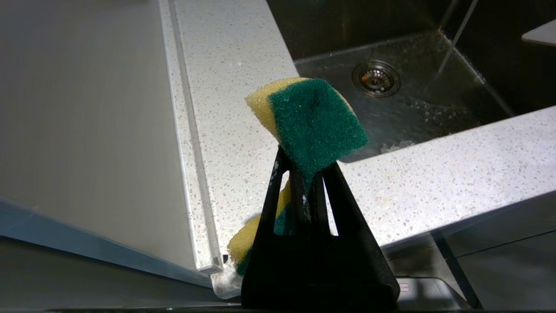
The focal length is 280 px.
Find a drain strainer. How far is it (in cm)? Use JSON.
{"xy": [375, 77], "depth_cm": 67.5}
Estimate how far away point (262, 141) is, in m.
0.341
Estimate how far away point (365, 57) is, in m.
0.704
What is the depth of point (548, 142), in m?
0.339
